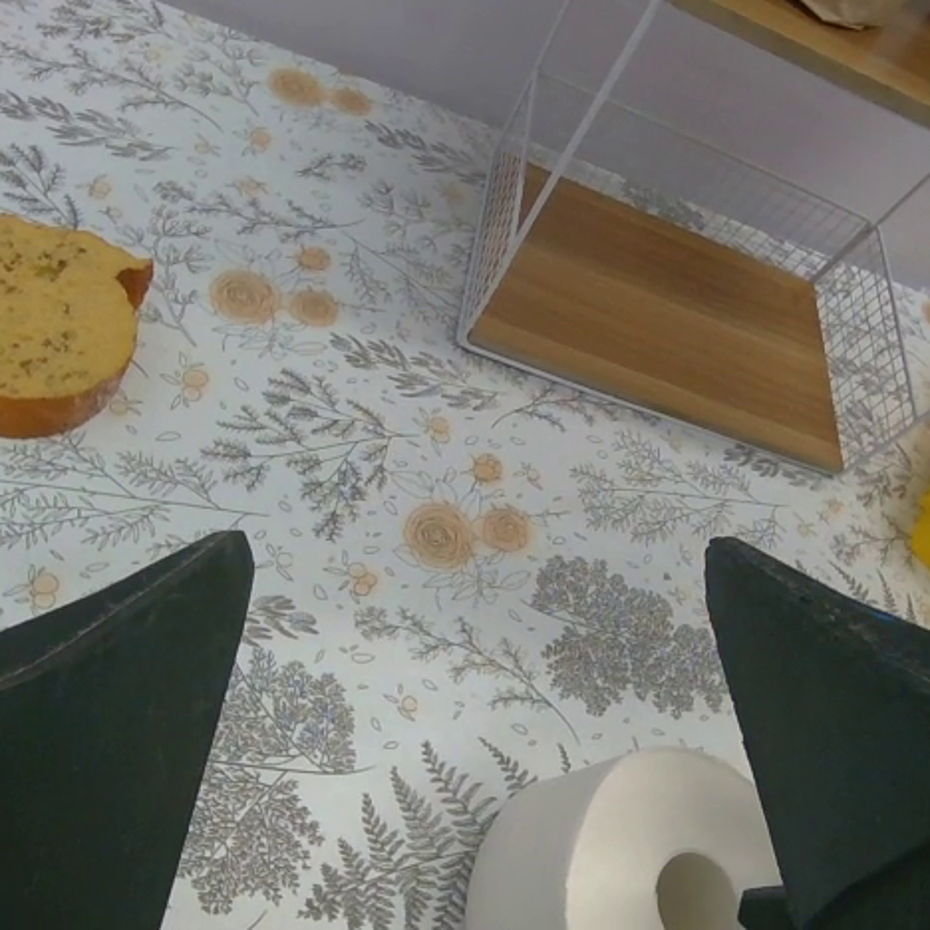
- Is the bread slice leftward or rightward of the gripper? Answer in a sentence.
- Compared with the jaws, the bread slice is off to the left.
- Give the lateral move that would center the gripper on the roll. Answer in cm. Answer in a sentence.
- The left/right displacement of the roll relative to the tool tip is 6 cm to the right.
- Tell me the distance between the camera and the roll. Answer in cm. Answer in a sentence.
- The distance between the camera and the roll comes out to 28 cm.
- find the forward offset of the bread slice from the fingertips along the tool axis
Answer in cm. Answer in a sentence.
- The remaining forward travel before the fingers are even with the bread slice is 22 cm.
